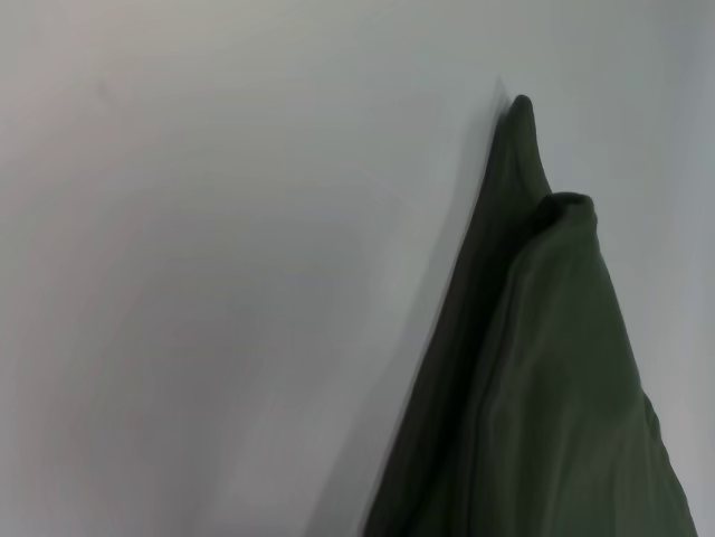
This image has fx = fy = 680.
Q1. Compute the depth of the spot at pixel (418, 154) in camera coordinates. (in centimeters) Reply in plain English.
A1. In this image, the depth of the spot at pixel (418, 154) is roughly 22.8 cm.

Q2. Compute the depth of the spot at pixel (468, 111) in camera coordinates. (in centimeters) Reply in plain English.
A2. In this image, the depth of the spot at pixel (468, 111) is roughly 25.9 cm.

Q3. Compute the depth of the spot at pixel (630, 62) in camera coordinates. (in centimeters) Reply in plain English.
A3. In this image, the depth of the spot at pixel (630, 62) is roughly 46.1 cm.

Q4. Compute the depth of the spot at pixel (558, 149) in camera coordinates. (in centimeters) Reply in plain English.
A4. In this image, the depth of the spot at pixel (558, 149) is roughly 33.4 cm.

